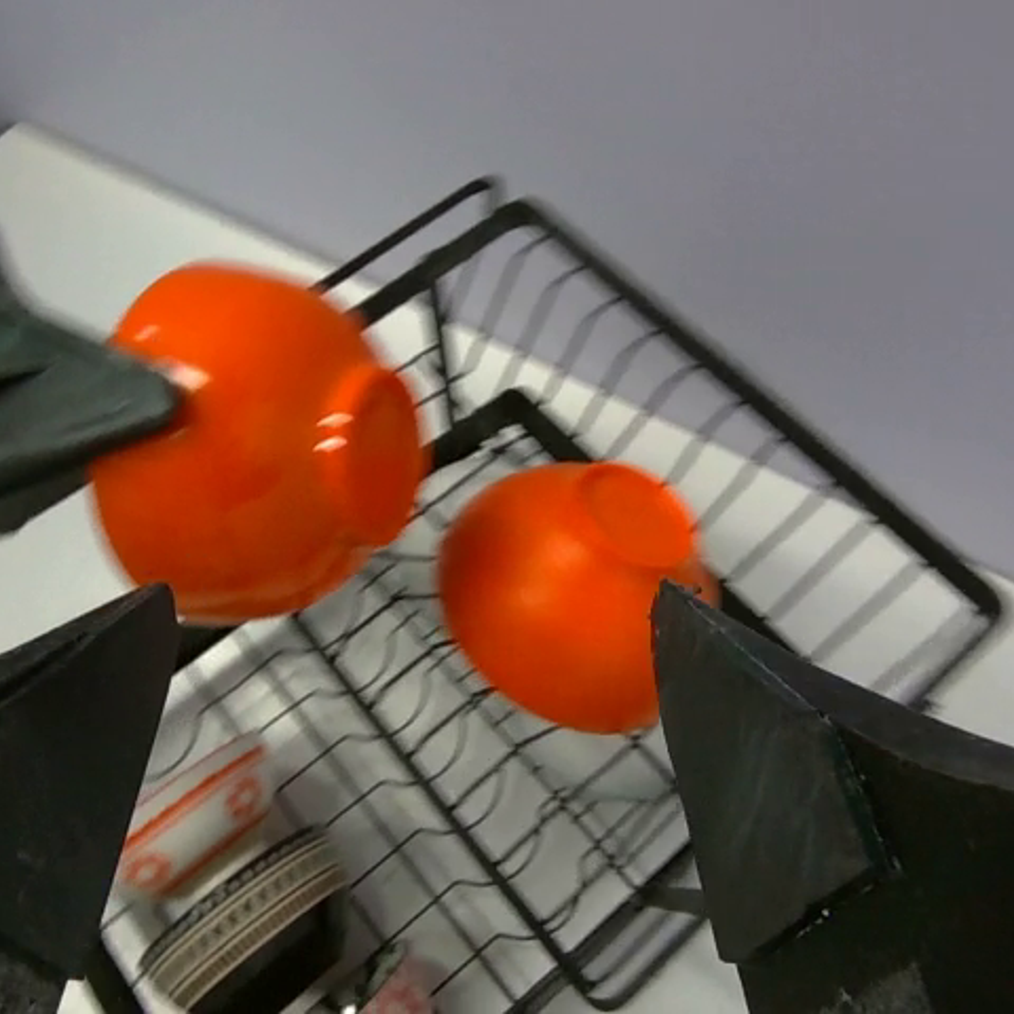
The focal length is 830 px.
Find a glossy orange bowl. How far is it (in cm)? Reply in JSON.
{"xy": [556, 560], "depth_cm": 28.1}
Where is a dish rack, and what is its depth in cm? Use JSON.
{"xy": [514, 843], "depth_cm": 47.7}
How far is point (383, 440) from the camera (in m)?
0.233
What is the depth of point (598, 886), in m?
0.463
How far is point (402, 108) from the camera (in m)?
0.511
